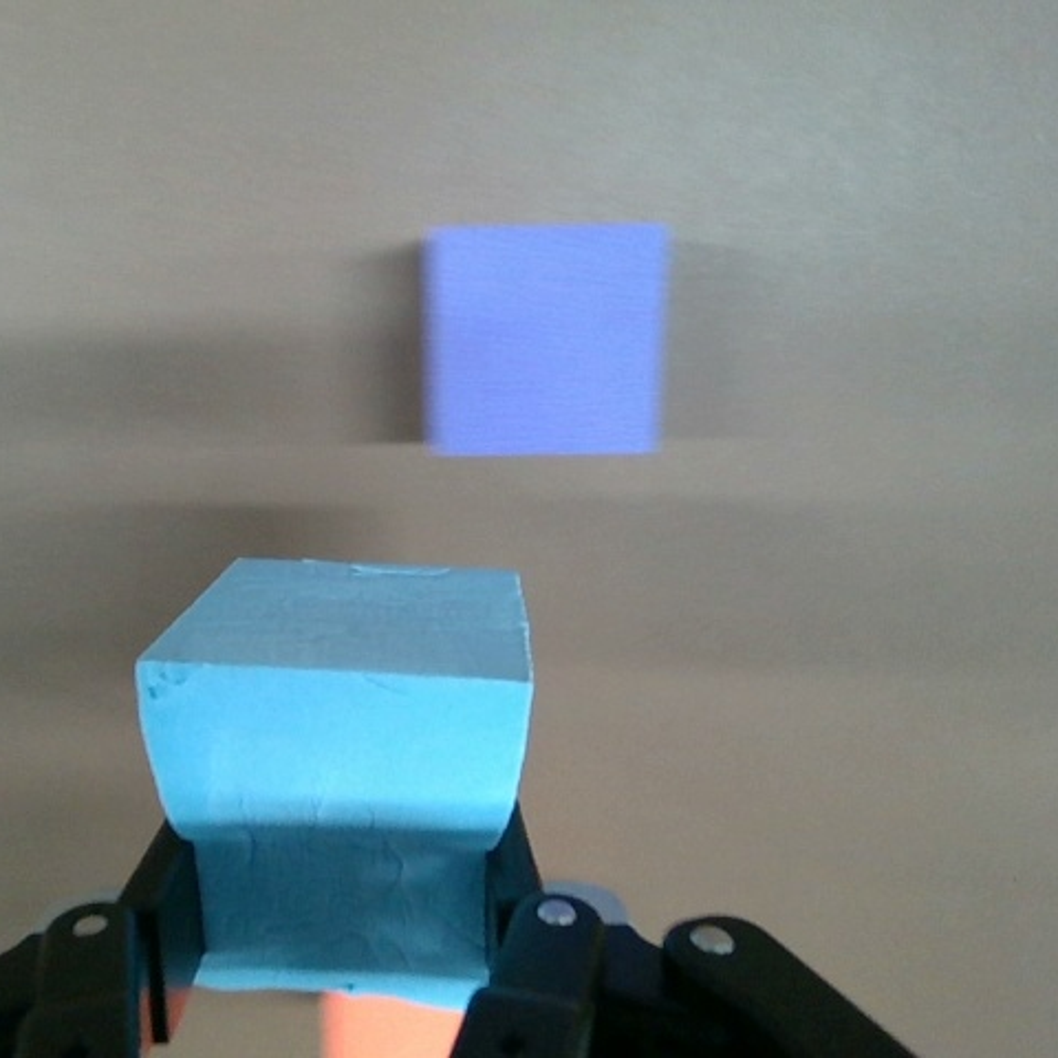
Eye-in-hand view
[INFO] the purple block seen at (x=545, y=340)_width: 5.8 cm
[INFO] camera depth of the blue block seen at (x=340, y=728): 13.1 cm
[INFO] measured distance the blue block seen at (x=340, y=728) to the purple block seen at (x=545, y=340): 11.9 cm
